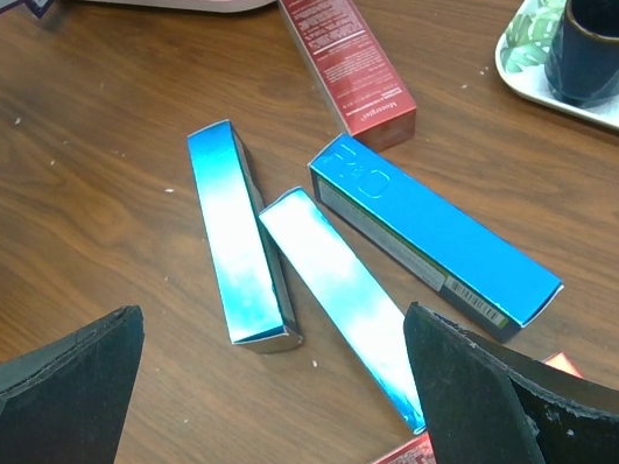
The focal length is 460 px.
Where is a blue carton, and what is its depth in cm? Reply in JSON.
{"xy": [498, 287], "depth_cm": 28.8}
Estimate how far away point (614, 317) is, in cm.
30.9
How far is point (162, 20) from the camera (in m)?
0.52
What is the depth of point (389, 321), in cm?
29.9
